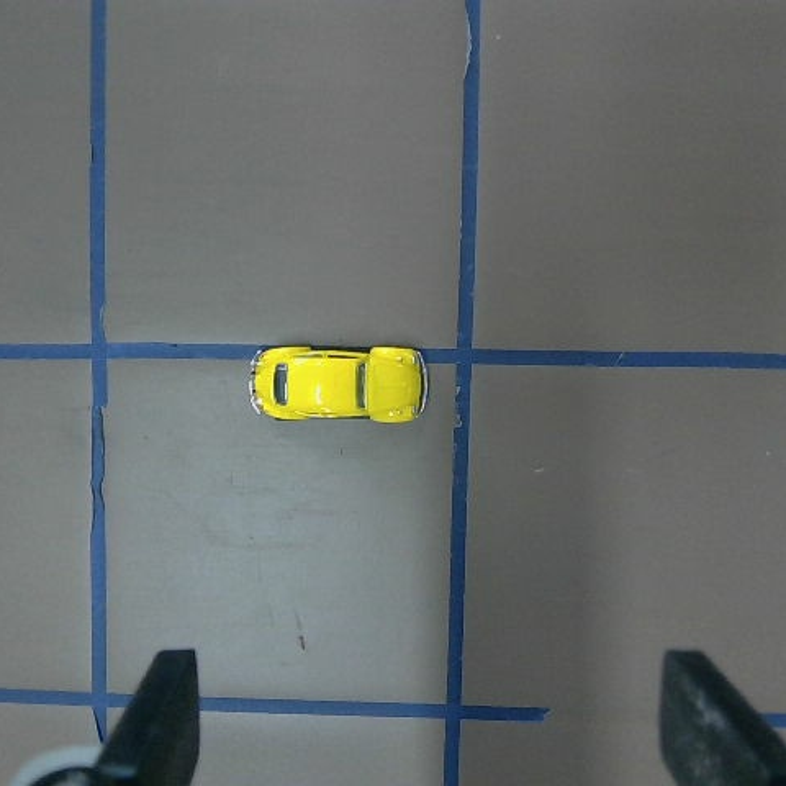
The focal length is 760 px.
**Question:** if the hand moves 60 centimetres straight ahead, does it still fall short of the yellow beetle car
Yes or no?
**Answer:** No

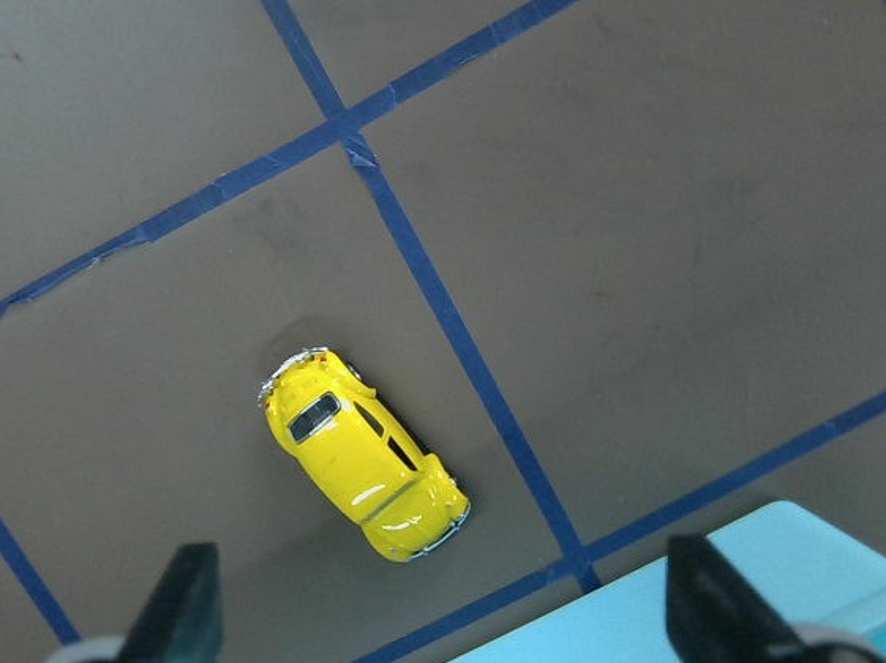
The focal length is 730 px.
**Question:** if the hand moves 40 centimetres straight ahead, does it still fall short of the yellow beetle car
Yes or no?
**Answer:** No

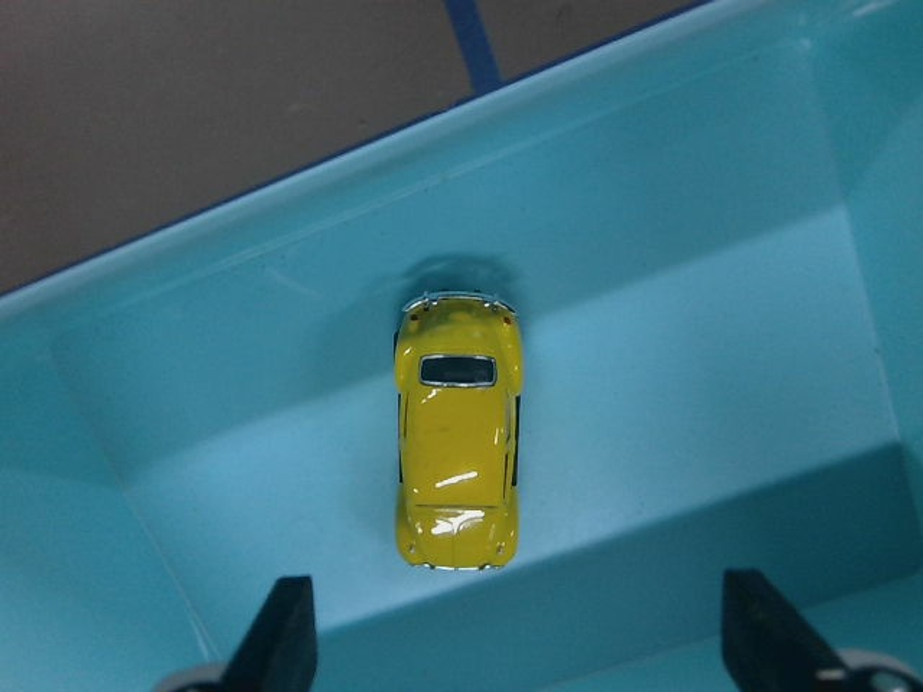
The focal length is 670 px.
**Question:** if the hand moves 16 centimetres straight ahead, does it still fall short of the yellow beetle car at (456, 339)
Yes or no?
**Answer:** No

